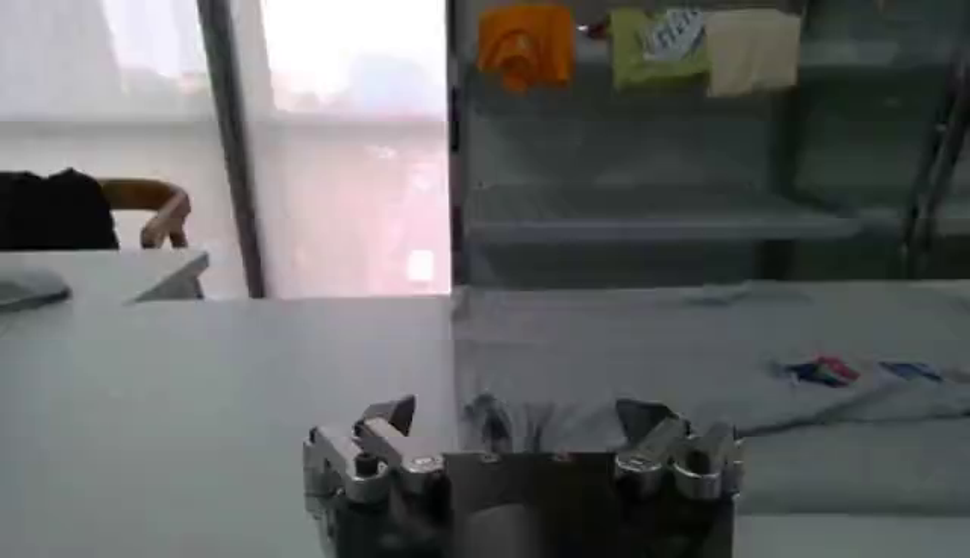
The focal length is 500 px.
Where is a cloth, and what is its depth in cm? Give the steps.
Pixel: (526, 47)
Edges: (479, 49), (573, 49)
Apparent size = 573 - 479 = 94 px
Physical size ≈ 17.9 cm
Depth = focal length · physical size / apparent size = 500 · 17.9 / 94 = 95.2 cm
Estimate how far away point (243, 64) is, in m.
1.486
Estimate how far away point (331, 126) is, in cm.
154.8
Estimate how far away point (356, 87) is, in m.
1.507
